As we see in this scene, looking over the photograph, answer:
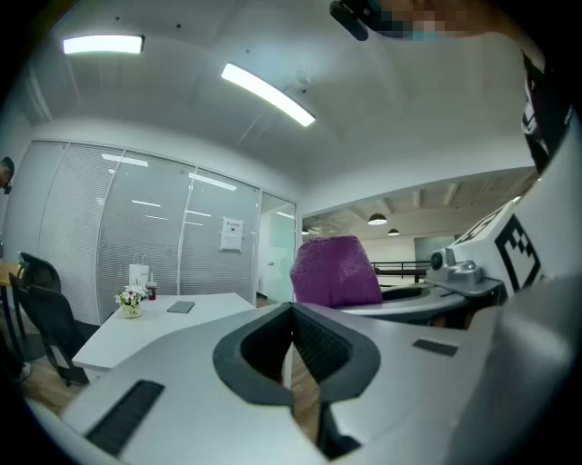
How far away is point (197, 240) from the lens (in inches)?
62.34

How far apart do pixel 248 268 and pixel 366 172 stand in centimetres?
249.3

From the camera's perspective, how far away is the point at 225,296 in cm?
118.6

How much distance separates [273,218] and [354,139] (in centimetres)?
237.0

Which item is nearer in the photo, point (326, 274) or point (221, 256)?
point (326, 274)

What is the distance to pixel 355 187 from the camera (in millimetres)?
2178

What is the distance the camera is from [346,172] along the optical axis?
230.6cm

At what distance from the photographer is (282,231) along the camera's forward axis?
2967 mm

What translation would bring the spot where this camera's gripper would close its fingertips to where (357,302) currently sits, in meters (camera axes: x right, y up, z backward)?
(0.048, -0.003, 0.011)

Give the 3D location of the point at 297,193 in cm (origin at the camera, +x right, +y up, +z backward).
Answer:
(17.9, 88.5, -293.3)

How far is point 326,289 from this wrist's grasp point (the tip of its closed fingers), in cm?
2.5

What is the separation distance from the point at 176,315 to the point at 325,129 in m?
3.211

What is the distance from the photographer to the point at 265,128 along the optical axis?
1897mm

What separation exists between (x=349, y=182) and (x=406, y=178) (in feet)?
3.137

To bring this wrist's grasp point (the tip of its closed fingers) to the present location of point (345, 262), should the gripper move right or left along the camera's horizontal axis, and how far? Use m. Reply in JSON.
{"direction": "right", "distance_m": 0.042}

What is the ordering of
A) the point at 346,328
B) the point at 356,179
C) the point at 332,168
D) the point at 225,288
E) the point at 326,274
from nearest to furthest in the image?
the point at 346,328 < the point at 326,274 < the point at 225,288 < the point at 356,179 < the point at 332,168

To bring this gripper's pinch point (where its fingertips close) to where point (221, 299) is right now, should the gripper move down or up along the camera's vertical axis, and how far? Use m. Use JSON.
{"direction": "down", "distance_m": 0.535}

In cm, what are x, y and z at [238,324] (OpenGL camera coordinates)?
(-2.9, -5.2, -6.8)

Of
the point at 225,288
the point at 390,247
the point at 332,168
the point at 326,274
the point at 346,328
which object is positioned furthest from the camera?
the point at 390,247

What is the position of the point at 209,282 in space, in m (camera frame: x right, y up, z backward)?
(-1.063, -0.651, -1.618)

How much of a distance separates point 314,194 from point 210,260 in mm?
2311

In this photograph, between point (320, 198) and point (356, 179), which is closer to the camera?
point (356, 179)

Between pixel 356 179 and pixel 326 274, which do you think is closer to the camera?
pixel 326 274

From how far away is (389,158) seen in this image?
1.729m

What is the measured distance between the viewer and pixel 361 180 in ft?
6.870

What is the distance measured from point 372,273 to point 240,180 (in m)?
2.275

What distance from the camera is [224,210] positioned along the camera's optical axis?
1.853 meters
